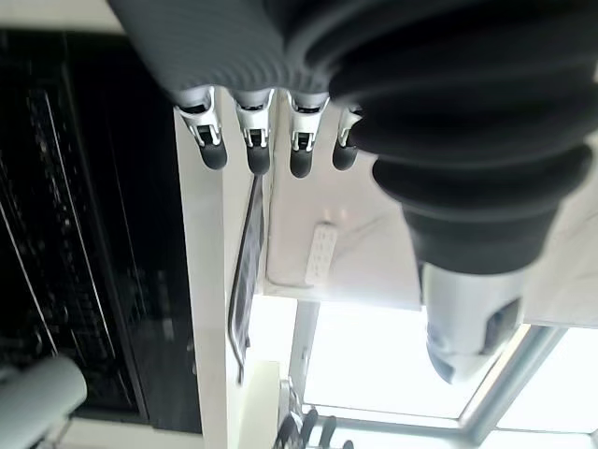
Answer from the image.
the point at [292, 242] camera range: 94.1 cm
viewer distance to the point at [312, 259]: 94.6 cm
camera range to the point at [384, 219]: 91.3 cm
